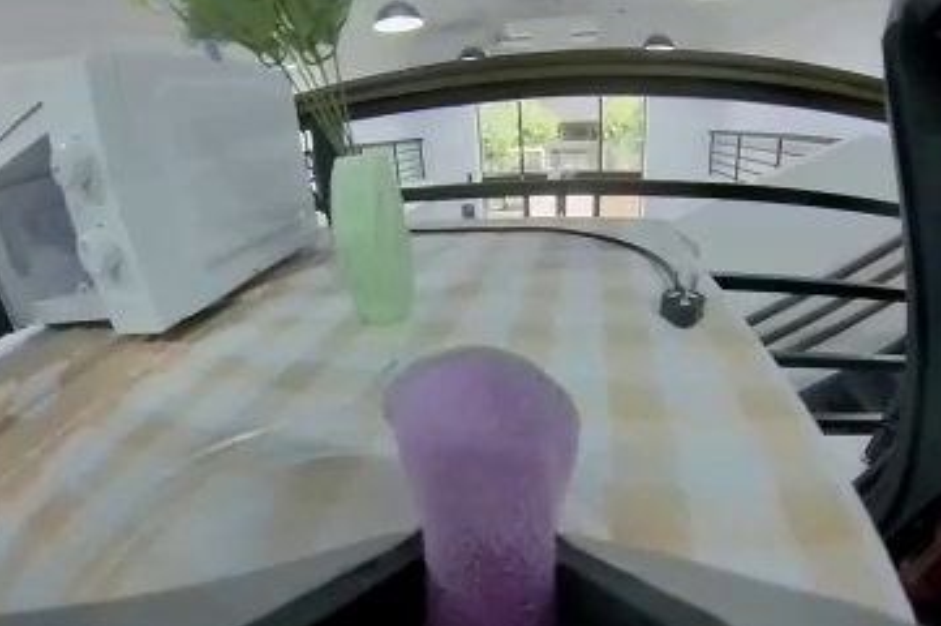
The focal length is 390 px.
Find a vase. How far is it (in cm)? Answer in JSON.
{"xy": [368, 215], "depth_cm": 25.6}
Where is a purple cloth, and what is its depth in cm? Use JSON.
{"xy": [486, 429], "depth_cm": 9.5}
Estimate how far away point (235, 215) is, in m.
0.359
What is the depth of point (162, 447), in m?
0.177
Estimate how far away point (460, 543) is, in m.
0.085
